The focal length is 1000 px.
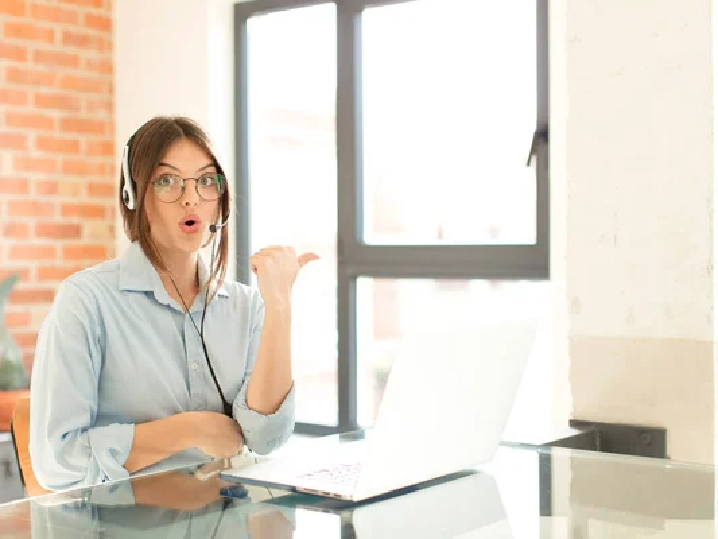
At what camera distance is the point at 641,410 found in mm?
2335

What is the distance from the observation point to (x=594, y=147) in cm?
239

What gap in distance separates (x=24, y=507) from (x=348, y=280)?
2.27 metres

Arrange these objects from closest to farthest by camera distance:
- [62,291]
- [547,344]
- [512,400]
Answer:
[512,400]
[62,291]
[547,344]

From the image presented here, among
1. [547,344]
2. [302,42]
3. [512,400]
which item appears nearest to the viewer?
[512,400]

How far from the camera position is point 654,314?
7.57 feet

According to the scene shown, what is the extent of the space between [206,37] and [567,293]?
1.81m

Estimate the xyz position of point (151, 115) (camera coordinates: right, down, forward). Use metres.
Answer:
(-0.78, -0.58, 3.77)

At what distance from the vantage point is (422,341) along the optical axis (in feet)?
4.37

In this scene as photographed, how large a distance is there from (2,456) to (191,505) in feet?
6.70

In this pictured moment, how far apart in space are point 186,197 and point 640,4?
1142mm

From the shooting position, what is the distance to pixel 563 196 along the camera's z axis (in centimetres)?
275

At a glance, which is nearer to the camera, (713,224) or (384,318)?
(713,224)

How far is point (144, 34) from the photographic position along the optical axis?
149 inches

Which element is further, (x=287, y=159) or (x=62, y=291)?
(x=287, y=159)

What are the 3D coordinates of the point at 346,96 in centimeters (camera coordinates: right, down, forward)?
(-4, -60, 346)

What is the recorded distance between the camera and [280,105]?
3756 millimetres

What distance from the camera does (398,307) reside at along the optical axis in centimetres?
347

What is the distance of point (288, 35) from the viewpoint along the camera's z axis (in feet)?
12.2

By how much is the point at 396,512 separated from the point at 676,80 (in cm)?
141

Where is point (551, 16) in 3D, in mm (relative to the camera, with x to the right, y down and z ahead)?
(550, -721, 2859)

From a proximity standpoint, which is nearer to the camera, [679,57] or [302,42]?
[679,57]

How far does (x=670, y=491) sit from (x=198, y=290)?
3.64 feet
